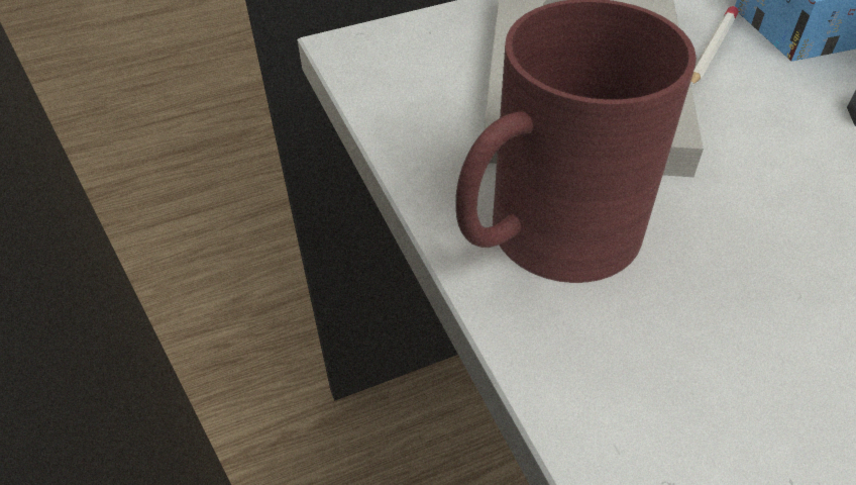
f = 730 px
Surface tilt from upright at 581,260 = 0°
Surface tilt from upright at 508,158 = 0°
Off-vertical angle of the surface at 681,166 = 0°
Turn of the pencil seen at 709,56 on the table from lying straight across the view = 60°
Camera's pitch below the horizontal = 48°
